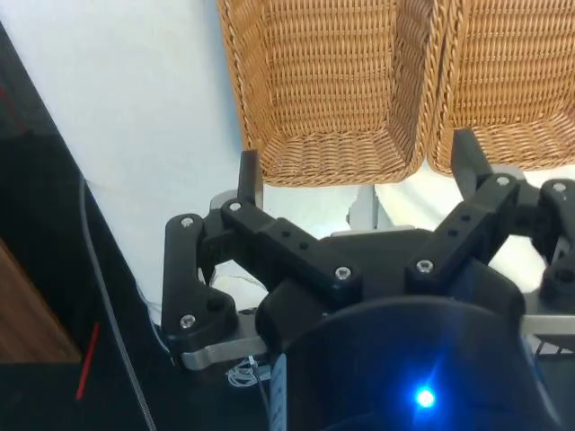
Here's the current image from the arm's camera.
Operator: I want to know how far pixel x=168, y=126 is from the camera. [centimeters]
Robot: Looks like 65.2 centimeters.
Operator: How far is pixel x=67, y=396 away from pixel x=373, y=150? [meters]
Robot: roughly 0.845 meters
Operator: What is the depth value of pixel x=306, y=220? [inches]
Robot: 30.3 inches from the camera.
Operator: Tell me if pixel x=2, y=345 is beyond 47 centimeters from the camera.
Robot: Yes.
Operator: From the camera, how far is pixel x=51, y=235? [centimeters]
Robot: 118.3 centimeters from the camera.
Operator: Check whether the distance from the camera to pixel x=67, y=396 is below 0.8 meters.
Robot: No.
